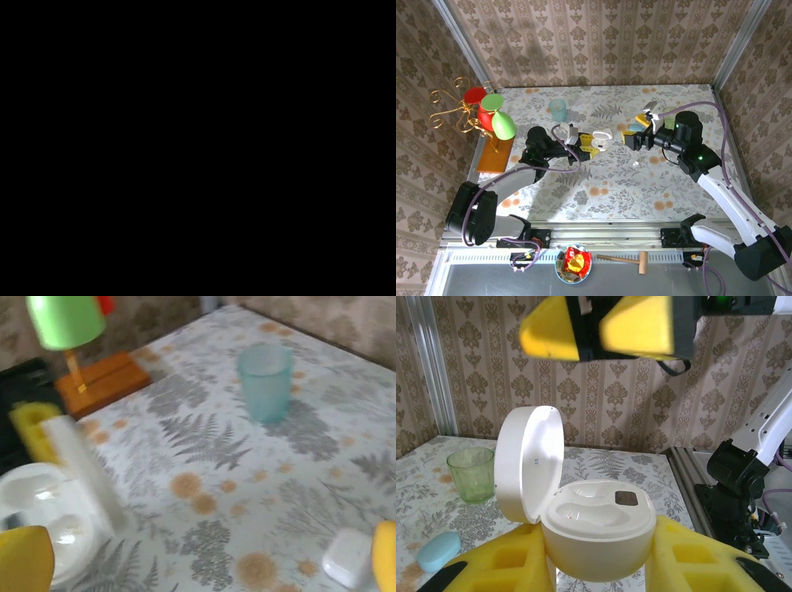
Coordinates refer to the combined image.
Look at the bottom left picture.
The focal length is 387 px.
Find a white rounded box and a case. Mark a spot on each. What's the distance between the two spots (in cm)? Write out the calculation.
White rounded box: at (349, 558), depth ≈ 38.0 cm
Case: at (48, 515), depth ≈ 16.9 cm
Difference in the image plane ≈ 23.7 cm
Depth difference = 38.0 - 16.9 = 21.1 cm
Distance = √(difference in the image plane² + depth difference²) = √(23.7² + 21.1²) = 31.7 cm
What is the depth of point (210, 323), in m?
0.840
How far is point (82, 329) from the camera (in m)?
0.497
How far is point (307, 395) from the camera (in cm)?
61.3
